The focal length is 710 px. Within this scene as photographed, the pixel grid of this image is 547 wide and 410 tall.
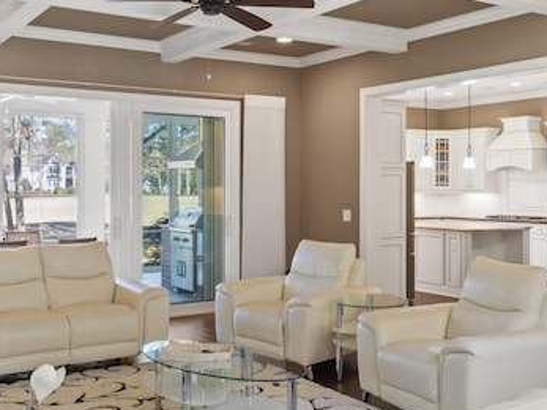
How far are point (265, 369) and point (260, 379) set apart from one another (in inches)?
8.0

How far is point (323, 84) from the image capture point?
7.75 m

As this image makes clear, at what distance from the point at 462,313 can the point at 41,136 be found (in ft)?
19.0

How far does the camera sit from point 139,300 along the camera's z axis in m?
5.39

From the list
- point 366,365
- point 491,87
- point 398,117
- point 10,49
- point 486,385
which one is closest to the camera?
point 486,385

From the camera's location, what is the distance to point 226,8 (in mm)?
4429

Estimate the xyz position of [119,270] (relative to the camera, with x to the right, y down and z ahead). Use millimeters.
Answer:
(-1546, 653, 7132)

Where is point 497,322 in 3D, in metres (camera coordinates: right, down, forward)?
(1.34, 0.70, 4.28)

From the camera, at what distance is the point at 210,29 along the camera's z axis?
6206mm

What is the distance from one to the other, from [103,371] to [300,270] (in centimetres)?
173

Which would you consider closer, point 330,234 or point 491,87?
point 330,234

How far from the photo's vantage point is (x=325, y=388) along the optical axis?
187 inches

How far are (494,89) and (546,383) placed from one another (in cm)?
711

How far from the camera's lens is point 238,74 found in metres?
7.64

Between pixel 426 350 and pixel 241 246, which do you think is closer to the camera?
pixel 426 350

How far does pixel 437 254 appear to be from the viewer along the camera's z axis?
29.4ft

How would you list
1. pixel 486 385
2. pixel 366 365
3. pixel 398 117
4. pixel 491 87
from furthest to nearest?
pixel 491 87 > pixel 398 117 > pixel 366 365 > pixel 486 385

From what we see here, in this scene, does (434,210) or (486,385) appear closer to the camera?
(486,385)

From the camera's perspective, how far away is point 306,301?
16.4 feet

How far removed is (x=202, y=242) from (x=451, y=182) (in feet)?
17.0

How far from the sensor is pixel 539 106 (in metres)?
10.4

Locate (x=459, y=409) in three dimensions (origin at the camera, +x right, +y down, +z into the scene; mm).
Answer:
(937, 1028, 3607)

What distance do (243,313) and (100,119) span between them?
4.52m
